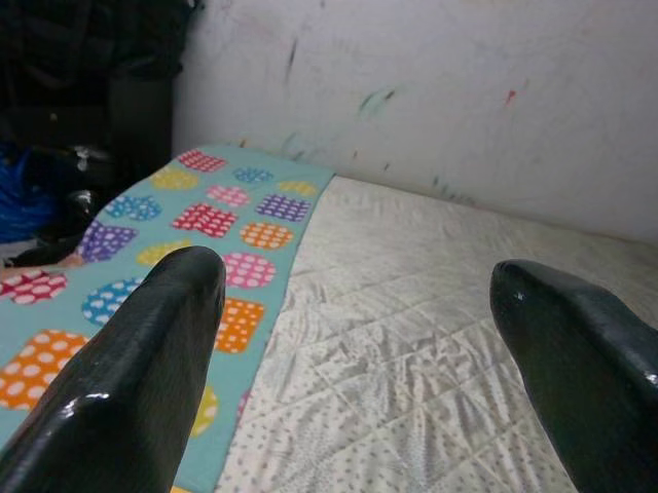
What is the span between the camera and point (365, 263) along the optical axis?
981 millimetres

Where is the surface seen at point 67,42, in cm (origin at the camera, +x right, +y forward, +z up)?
(-65.3, 102.6, 50.9)

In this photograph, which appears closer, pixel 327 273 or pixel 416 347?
pixel 416 347

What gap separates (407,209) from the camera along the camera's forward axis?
133.5 cm

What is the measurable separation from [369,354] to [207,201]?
2.016 feet

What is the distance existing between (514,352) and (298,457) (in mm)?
499

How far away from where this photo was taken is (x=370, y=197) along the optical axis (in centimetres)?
135.0

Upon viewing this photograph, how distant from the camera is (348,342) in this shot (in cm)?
72.9

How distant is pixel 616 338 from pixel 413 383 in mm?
647

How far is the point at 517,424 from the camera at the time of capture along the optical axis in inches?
24.99

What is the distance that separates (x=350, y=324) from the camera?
0.78m

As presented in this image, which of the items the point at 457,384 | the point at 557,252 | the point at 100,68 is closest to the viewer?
the point at 457,384

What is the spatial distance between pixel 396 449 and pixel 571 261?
93.7 cm

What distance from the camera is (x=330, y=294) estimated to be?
84.8cm

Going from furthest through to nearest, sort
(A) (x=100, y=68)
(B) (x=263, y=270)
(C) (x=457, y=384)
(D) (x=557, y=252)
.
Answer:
(D) (x=557, y=252), (A) (x=100, y=68), (B) (x=263, y=270), (C) (x=457, y=384)

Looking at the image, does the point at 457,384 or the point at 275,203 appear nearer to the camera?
the point at 457,384

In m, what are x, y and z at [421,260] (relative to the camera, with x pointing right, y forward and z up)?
(0.221, 1.042, -0.030)

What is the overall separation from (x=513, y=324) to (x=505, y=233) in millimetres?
1322

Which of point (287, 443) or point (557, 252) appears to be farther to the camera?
point (557, 252)

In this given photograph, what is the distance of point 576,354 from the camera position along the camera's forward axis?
0.07m

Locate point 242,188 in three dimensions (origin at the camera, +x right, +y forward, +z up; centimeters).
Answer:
(-25.7, 119.5, 17.1)

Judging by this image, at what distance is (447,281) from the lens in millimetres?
974

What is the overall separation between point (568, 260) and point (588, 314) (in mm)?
1323
